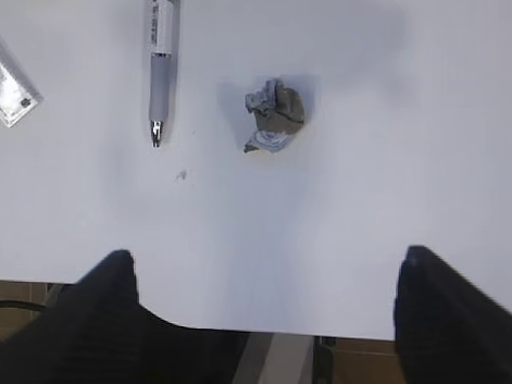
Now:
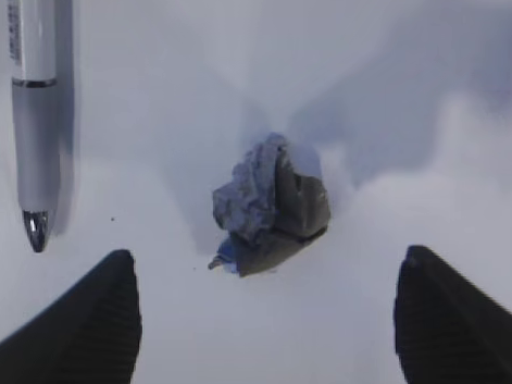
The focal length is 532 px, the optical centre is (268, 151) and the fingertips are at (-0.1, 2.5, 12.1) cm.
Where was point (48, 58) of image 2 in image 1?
[169, 41]
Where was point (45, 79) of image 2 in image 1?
[166, 53]
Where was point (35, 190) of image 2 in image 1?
[158, 110]
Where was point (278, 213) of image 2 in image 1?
[276, 105]
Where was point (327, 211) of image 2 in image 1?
[301, 107]
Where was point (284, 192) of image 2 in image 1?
[279, 95]
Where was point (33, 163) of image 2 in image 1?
[158, 95]
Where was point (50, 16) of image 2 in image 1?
[171, 22]
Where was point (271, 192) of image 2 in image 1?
[273, 96]
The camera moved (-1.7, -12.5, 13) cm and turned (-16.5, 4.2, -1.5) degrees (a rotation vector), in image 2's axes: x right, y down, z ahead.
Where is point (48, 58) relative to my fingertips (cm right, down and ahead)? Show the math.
Same point in image 1: (169, 41)
Lens distortion: small
With the camera's turn undone = (169, 41) rotated by (16.5, -4.2, 1.5) degrees = (120, -141)
Shift in y = -141 − 58 = -199 px
Pixels from centre = -141 − 151 = -292 px
Depth = (focal length × move down − pixels from centre × move ahead) / shift = (532 × (-12.5) − (-292) × 13) / (-199) = (-6650 − (-3796)) / (-199) = -2854 / (-199) = 14.3 cm
Right of the camera = (x − centre x) × depth / focal length = (48 − 268) × 14.3 / 532 = -5.9 cm
Down from the camera = (y − centre y) × depth / focal length = (58 − 151) × 14.3 / 532 = -2.5 cm
From the fingertips = (right, down, depth) − fingertips = (-5.9, -2.5, 14.3) − (-0.1, 2.5, 12.1) = (-5.8, -5.0, 2.2) cm
Between the fingers? no
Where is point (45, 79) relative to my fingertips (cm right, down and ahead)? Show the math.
Same point in image 1: (166, 53)
Lens distortion: small
With the camera's turn undone = (166, 53) rotated by (16.5, -4.2, 1.5) degrees = (117, -127)
Shift in y = -127 − 79 = -206 px
Pixels from centre = -127 − 151 = -278 px
Depth = (focal length × move down − pixels from centre × move ahead) / shift = (532 × (-12.5) − (-278) × 13) / (-206) = (-6650 − (-3614)) / (-206) = -3036 / (-206) = 14.7 cm
Right of the camera = (x − centre x) × depth / focal length = (45 − 268) × 14.7 / 532 = -6.2 cm
Down from the camera = (y − centre y) × depth / focal length = (79 − 151) × 14.7 / 532 = -2.0 cm
From the fingertips = (right, down, depth) − fingertips = (-6.2, -2.0, 14.7) − (-0.1, 2.5, 12.1) = (-6.1, -4.5, 2.6) cm
Between the fingers? no
